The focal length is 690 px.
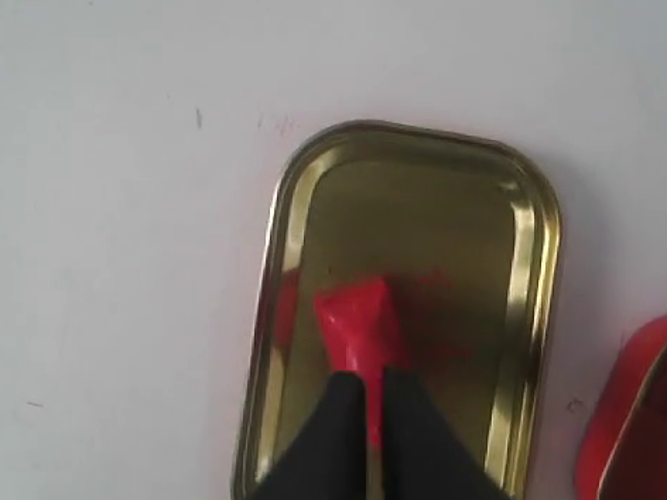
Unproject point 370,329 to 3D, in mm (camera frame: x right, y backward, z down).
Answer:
(10, -189, 22)

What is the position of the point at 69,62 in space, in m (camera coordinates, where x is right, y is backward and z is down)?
(-0.080, -0.215, -0.057)

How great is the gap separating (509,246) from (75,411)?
14.2 cm

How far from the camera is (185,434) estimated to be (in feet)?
0.714

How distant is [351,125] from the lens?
0.690 feet

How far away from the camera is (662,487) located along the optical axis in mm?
208

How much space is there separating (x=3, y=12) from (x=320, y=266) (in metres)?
0.122

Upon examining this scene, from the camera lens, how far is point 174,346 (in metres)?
0.217

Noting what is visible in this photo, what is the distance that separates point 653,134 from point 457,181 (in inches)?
2.52

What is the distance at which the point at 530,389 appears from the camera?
0.211 m

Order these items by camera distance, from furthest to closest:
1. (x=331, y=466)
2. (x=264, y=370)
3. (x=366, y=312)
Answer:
(x=264, y=370)
(x=366, y=312)
(x=331, y=466)

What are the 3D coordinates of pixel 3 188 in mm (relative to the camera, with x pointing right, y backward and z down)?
(-99, -215, -19)

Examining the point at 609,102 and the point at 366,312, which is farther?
the point at 609,102

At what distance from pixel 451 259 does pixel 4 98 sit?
0.144m

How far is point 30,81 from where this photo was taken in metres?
0.215

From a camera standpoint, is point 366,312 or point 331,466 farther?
point 366,312

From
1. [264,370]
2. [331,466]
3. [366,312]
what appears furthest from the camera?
[264,370]

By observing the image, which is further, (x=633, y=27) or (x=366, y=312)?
(x=633, y=27)

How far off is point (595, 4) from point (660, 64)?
0.091 ft

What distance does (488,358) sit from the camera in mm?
216

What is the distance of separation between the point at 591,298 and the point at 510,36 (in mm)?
87

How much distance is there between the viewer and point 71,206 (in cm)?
21.6

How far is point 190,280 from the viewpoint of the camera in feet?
0.711
